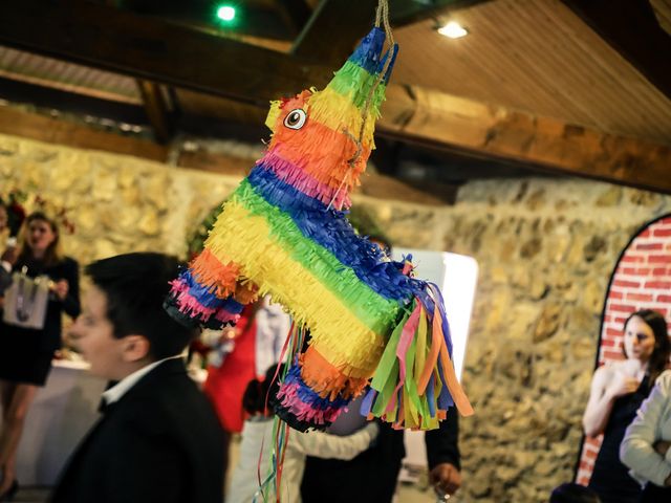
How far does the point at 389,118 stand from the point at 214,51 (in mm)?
755

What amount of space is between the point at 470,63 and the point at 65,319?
10.1ft

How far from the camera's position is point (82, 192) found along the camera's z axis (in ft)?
19.4

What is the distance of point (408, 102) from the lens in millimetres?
3561

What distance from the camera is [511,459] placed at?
4.91 metres

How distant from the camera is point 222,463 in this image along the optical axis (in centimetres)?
139

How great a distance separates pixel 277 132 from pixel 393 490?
154 cm

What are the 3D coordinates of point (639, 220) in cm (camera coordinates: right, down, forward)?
(155, -16, 438)

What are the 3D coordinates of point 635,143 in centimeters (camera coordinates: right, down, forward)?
(133, -48, 379)

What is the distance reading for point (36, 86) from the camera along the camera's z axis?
5836mm

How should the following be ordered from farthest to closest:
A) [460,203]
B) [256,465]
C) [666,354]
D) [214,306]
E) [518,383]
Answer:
1. [460,203]
2. [518,383]
3. [666,354]
4. [256,465]
5. [214,306]

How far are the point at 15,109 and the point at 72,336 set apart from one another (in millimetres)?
4700

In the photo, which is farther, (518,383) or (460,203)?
(460,203)

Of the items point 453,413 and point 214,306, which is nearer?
point 214,306

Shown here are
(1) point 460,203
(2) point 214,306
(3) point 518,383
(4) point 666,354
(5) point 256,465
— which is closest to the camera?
(2) point 214,306

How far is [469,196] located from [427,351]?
4689 mm

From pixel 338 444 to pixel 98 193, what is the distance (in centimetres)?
414

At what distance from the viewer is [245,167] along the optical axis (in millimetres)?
5961

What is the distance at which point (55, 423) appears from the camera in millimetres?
4516

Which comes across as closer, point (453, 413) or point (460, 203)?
point (453, 413)

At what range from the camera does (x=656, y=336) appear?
11.1 ft

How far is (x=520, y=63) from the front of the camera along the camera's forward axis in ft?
13.7

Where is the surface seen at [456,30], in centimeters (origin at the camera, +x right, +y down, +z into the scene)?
(58, -105, 407)
